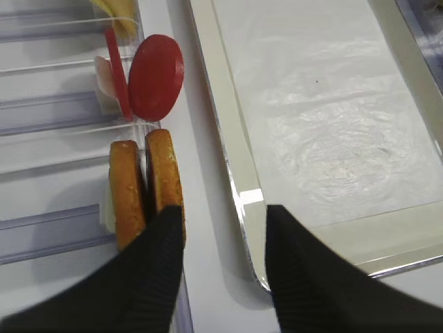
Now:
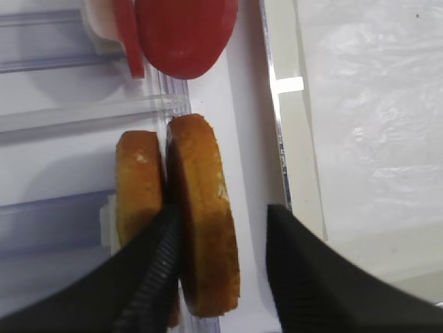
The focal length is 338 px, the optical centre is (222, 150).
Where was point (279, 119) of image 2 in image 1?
[227, 150]
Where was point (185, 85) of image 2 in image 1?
hidden
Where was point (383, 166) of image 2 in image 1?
[308, 179]
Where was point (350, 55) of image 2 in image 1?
[273, 108]
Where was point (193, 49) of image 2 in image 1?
[160, 99]
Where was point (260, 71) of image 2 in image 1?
[212, 120]
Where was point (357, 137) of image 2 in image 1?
[285, 160]
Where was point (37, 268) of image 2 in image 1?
[51, 262]
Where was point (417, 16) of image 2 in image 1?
[317, 81]
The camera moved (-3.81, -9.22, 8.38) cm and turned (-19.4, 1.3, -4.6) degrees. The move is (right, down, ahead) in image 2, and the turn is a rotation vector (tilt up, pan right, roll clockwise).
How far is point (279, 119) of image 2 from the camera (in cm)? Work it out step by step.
Match in image 1: (227, 150)
Lens distortion: small
With the camera's turn undone = (227, 150) rotated by (19.4, -1.3, 4.6) degrees = (224, 31)
Disparity in y = 31 - 119 = -88 px
Pixels from centre = 31 - 150 = -119 px
Depth = (focal length * move down - pixels from centre * move ahead) / disparity = (338 * (-9.22) - (-119) * 8.38) / (-88) = (-3116.36 - (-997.22)) / (-88) = -2119.14 / (-88) = 24.1 cm
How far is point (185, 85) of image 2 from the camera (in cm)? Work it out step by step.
Match in image 1: hidden, so can't triangulate
Depth: about 23.1 cm
